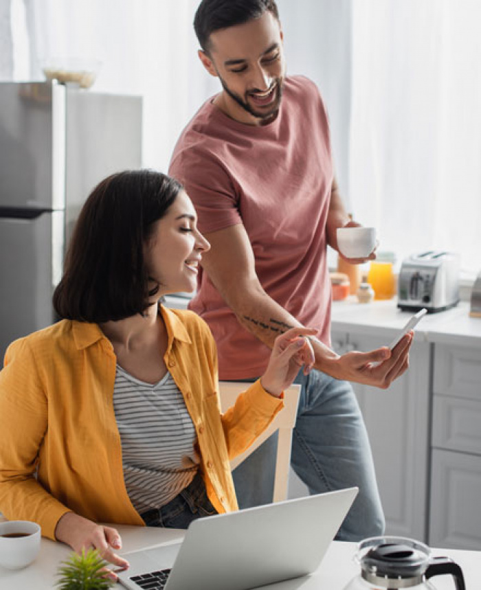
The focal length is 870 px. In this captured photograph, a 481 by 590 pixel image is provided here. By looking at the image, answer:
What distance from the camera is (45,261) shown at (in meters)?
3.11

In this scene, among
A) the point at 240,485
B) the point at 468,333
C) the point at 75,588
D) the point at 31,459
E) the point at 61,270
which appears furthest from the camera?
the point at 61,270

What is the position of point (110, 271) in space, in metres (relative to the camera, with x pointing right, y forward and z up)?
(-0.23, 1.52, 0.04)

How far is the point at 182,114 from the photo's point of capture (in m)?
3.59

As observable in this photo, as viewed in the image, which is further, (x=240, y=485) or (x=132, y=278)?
(x=240, y=485)

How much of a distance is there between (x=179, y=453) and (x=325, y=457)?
0.51 m

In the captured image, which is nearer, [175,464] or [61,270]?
[175,464]

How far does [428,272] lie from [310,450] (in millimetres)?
1016

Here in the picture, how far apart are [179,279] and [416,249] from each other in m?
1.76

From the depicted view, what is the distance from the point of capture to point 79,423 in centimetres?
143

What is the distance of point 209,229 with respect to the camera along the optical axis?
1.80 meters

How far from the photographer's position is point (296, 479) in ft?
9.43

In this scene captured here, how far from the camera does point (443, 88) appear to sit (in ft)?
9.93

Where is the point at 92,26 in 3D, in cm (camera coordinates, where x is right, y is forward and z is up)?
(-64, 374, 116)

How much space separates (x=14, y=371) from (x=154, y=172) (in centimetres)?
44

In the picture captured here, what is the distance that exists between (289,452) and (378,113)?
1763mm

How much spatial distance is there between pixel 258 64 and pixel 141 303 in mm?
603

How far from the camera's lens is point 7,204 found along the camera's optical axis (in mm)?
3164

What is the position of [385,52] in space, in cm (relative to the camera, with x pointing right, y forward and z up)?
(52, 310, 86)

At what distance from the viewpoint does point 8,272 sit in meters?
3.17

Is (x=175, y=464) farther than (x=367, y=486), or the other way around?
(x=367, y=486)

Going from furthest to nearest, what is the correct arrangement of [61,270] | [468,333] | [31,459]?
[61,270] > [468,333] > [31,459]

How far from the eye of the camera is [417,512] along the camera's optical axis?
2652 millimetres
